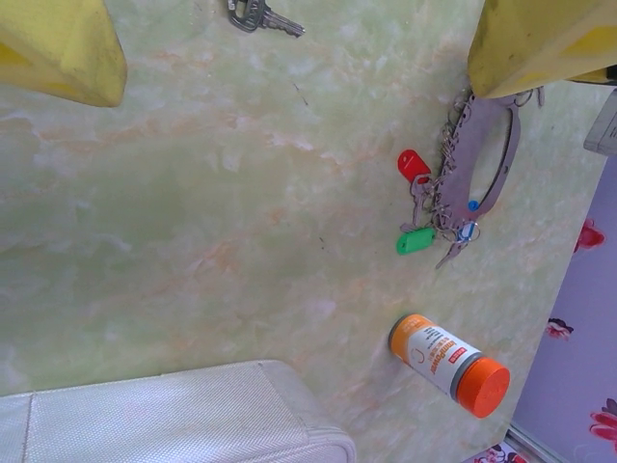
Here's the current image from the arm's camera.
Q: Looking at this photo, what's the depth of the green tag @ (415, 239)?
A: Approx. 37.4 cm.
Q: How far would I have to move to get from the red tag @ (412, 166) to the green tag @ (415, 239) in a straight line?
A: Approx. 7.5 cm.
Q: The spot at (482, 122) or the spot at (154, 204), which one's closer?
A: The spot at (154, 204).
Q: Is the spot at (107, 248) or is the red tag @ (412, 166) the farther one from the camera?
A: The red tag @ (412, 166).
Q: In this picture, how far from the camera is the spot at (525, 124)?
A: Approx. 42.5 cm.
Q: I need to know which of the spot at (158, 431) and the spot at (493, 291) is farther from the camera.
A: The spot at (493, 291).
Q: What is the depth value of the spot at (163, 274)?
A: Approx. 25.5 cm.
